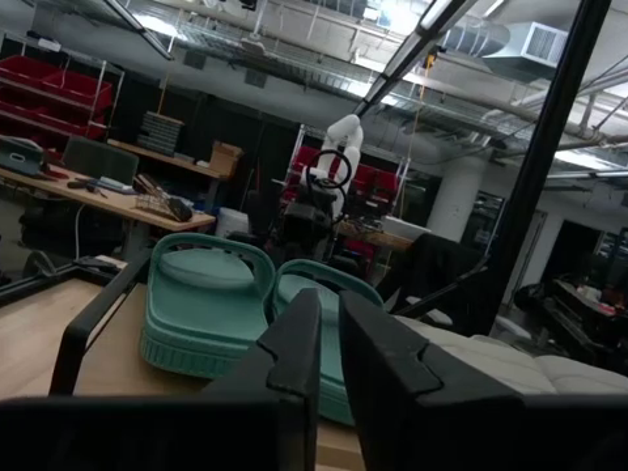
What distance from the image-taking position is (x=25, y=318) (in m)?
0.54

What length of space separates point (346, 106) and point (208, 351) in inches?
198.79

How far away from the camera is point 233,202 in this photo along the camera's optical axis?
14.981ft

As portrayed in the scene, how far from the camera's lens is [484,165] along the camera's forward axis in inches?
200.23

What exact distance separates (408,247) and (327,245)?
1870 millimetres

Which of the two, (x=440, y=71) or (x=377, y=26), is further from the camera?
(x=440, y=71)

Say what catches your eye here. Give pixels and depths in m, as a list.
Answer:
- slides (204, 308): 0.302 m

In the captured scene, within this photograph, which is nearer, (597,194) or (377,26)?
(377,26)

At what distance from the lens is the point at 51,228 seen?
2.36 metres

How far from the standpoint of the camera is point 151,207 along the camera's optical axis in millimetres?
2106

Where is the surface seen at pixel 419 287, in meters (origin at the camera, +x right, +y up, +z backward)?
(0.579, -0.287, -2.376)

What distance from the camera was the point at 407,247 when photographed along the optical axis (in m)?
2.48

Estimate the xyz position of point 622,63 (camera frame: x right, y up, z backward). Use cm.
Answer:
(253.1, 141.7, -360.3)

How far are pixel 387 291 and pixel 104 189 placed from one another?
169.0 centimetres

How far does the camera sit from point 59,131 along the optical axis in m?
3.91

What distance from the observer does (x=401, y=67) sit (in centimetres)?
367.6

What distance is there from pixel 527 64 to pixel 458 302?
3831mm

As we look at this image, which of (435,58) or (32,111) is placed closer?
(32,111)
